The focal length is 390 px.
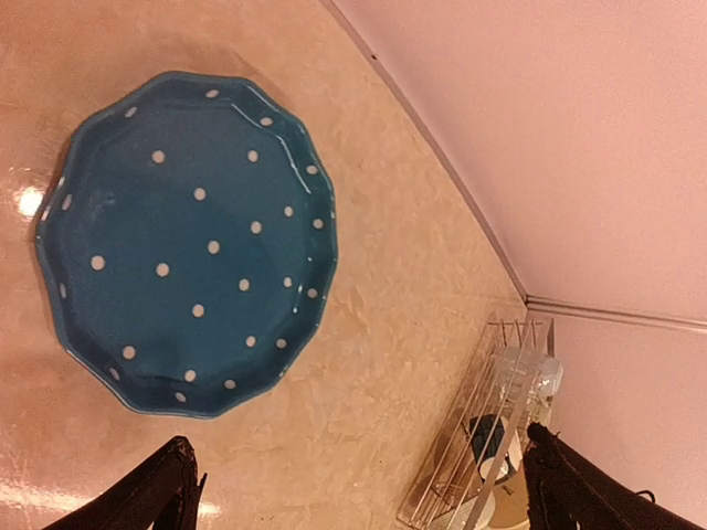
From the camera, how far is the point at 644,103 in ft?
0.903

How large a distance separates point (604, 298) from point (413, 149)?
663mm

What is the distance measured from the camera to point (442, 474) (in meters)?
0.532

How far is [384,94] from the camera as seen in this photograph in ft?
1.149

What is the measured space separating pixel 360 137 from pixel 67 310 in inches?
10.42

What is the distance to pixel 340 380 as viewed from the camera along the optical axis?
1.119 feet

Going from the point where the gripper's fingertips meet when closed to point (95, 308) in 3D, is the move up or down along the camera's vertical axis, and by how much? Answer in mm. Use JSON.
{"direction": "up", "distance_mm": 30}

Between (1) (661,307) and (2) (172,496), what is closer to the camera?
(2) (172,496)

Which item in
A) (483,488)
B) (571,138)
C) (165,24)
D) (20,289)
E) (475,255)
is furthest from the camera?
(475,255)

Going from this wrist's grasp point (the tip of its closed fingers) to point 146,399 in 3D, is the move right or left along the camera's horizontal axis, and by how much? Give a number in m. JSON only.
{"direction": "left", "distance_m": 0.111}

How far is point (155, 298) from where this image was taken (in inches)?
7.52

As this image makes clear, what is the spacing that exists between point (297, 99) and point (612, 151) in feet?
1.128

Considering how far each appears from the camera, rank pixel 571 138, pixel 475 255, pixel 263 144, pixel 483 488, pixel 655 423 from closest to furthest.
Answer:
pixel 263 144, pixel 571 138, pixel 483 488, pixel 475 255, pixel 655 423

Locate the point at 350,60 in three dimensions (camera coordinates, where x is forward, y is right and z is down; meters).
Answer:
(0.308, -0.004, -0.179)

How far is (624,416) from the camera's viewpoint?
2.338 feet

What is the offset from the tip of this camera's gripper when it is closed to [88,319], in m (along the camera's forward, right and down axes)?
(0.066, -0.132, -0.024)

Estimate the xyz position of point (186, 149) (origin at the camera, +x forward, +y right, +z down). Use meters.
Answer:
(0.196, -0.093, -0.064)

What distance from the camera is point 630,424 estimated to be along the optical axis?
69.7 centimetres

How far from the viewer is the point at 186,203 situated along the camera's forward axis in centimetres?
20.0

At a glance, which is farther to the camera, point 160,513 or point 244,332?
point 244,332

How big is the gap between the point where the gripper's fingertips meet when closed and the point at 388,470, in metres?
0.395

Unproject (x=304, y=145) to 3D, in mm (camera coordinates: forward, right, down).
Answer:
(248, -33, -80)

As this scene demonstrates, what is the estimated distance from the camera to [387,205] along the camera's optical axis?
0.370 meters

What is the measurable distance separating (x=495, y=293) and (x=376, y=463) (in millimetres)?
384

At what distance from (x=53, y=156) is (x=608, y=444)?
3.408ft

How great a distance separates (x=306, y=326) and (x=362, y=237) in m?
0.108

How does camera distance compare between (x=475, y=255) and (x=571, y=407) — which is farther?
(x=571, y=407)
